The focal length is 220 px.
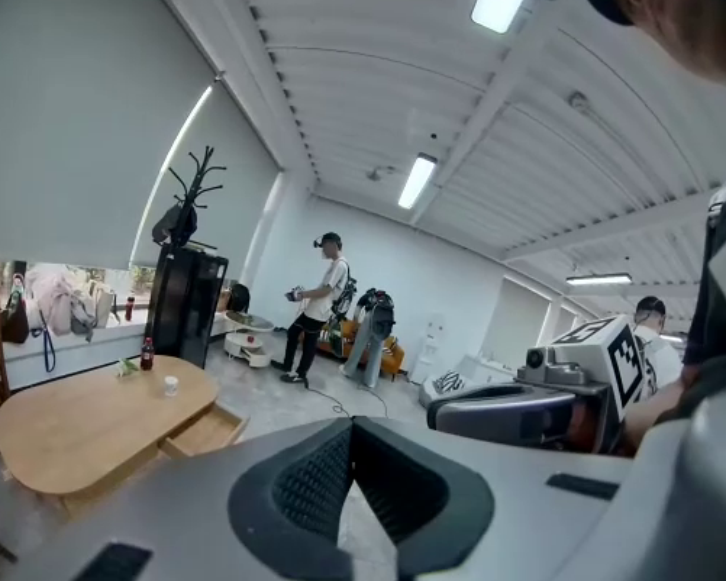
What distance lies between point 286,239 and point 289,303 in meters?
1.13

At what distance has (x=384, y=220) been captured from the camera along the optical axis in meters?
3.98

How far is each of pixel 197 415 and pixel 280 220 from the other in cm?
297.8

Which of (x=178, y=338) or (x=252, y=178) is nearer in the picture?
(x=178, y=338)

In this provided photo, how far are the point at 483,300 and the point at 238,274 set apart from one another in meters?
4.27

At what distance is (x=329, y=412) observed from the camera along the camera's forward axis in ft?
6.12

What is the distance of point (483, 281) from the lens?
398.9 centimetres

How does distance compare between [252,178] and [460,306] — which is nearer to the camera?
[252,178]

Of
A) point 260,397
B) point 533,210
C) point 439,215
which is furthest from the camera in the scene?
point 439,215

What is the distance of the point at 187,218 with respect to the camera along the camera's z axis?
3.846 feet

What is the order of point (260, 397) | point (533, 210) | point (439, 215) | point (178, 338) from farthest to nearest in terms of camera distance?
point (439, 215) → point (533, 210) → point (260, 397) → point (178, 338)

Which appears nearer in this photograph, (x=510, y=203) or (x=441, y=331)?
(x=510, y=203)

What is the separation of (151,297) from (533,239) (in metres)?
4.81

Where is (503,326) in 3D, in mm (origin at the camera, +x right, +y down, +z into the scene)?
(2839, 694, 4008)

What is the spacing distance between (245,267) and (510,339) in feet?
16.55

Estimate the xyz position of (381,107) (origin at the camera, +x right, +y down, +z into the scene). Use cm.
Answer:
(21.3, -179.9, 182.6)

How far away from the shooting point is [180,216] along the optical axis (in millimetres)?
1123

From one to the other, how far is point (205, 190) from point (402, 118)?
6.272 feet

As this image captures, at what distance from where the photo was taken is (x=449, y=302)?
12.879 ft

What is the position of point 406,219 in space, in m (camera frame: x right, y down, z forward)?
(0.800, -1.302, 3.915)

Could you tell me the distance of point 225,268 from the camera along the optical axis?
5.376 feet

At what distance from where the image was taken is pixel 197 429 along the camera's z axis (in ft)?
2.29

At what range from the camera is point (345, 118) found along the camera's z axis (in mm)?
2101
